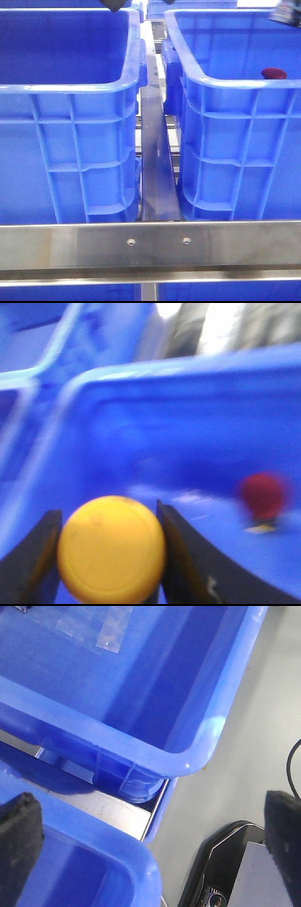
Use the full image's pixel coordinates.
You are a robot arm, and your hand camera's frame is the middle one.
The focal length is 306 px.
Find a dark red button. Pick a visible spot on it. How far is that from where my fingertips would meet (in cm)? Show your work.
Where the fingertips would meet: at (109, 530), depth ≈ 11.7 cm
Dark red button: at (261, 495), depth ≈ 28.1 cm
Forward = object depth − fingertip depth = 28.1 − 11.7 = 16.4 cm
Right of the fingertips ≈ 13.9 cm
Down from the fingertips ≈ 1.2 cm
Total distance = √(forward² + right² + down²) = √(16.4² + 13.9² + 1.2²) = 21.5 cm
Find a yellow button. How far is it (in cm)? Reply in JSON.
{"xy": [111, 549], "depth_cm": 9.2}
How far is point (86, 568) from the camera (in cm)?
9.0
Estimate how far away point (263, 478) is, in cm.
28.2
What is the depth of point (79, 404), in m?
0.278
